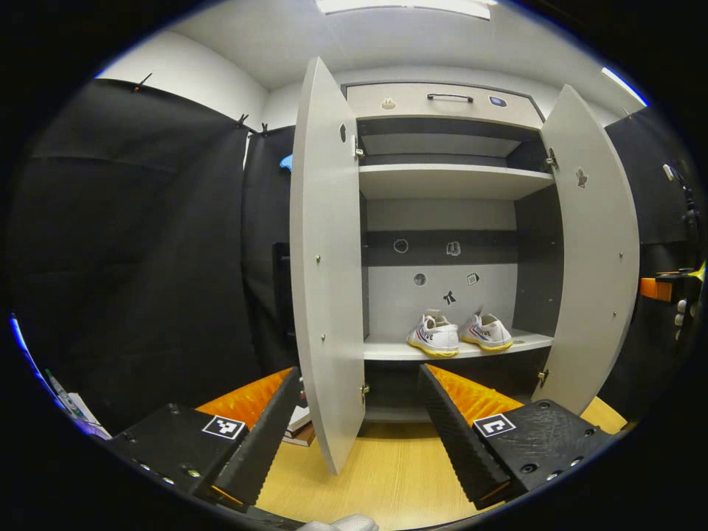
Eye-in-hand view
Depth of point 196,389 from the viewer, in centimeters? Round it. Just the number. -> 67
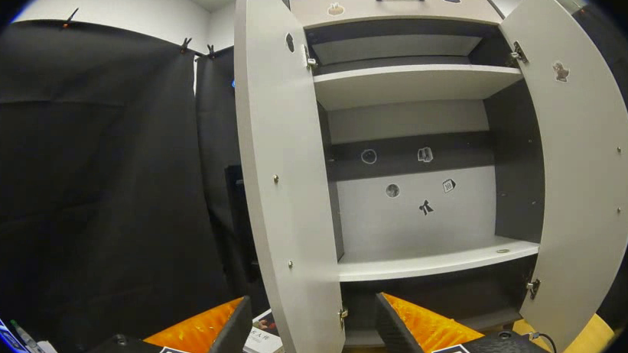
Depth of point 264,114 from the viewer, in centimeters? Round it. Just the number. -> 23
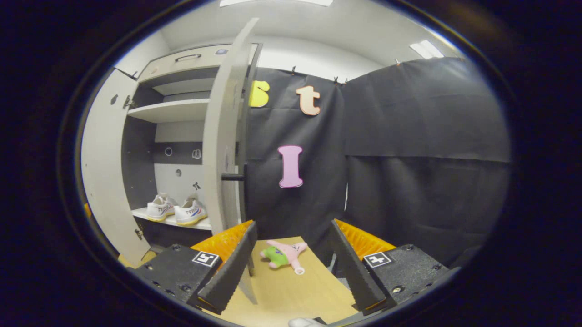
Depth of point 348,187 from the viewer, in centimeters? Round it. Just the number. -> 103
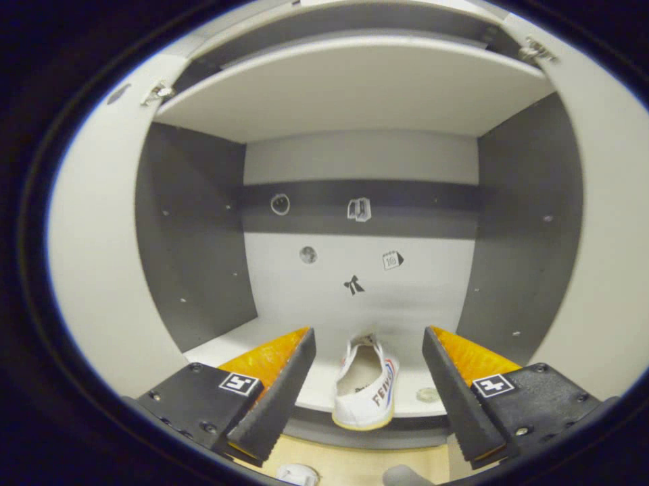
Depth of point 441,362 from the viewer, in centimeters? Round it. Just the number. -> 9
